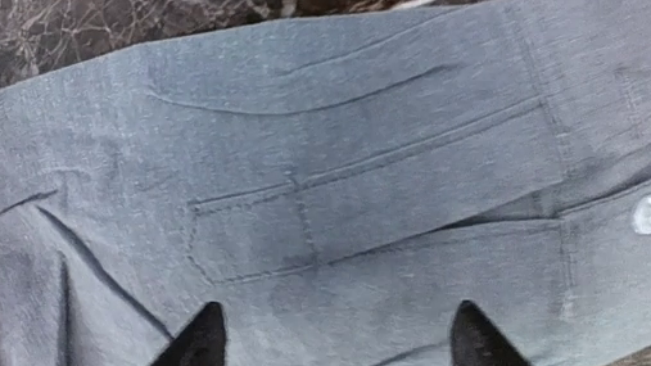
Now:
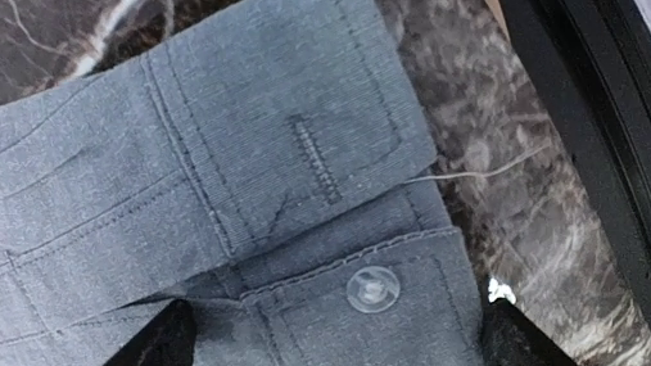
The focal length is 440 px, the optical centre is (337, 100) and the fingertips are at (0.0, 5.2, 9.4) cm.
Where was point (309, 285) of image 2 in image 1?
[611, 207]
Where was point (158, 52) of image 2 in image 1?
out of view
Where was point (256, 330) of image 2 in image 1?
[561, 247]
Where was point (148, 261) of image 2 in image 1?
[486, 179]
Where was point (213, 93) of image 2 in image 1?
[570, 39]
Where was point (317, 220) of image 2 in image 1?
[628, 149]
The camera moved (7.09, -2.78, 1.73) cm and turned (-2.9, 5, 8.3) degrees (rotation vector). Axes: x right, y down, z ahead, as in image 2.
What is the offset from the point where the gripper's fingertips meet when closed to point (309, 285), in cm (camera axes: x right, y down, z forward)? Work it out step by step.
Match in image 1: (611, 207)
Lens distortion: too large to triangulate
Estimated depth ≈ 8.9 cm
Right of the camera ≈ -0.6 cm
Down from the camera ≈ 4.0 cm
Offset = (right, down, depth) - fingertips = (-0.6, 4.0, 8.9) - (0.0, 5.2, 9.4) = (-0.6, -1.2, -0.5) cm
Between the fingers? maybe
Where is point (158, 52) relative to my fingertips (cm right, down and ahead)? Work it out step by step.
Match in image 1: out of view, so can't triangulate
Estimated depth ≈ 8.7 cm
Right of the camera ≈ -3.8 cm
Down from the camera ≈ -1.0 cm
Offset = (right, down, depth) - fingertips = (-3.8, -1.0, 8.7) - (0.0, 5.2, 9.4) = (-3.8, -6.2, -0.7) cm
Between the fingers? no
